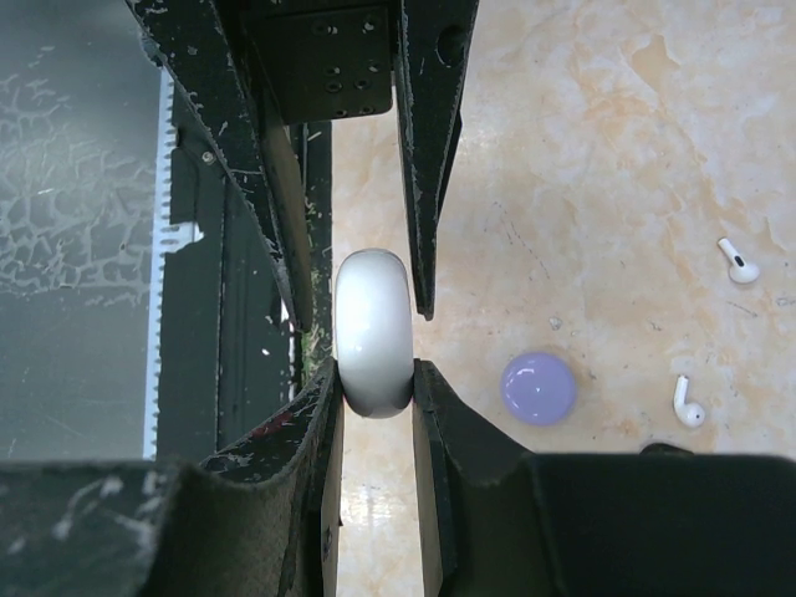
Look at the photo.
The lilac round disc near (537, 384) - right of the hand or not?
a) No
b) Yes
b) Yes
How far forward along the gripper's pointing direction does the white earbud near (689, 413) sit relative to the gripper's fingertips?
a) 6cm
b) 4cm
a) 6cm
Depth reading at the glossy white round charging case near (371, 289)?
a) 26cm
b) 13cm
b) 13cm
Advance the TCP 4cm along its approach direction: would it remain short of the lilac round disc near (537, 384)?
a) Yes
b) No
a) Yes
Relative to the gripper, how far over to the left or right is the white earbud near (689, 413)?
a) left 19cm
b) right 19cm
b) right 19cm
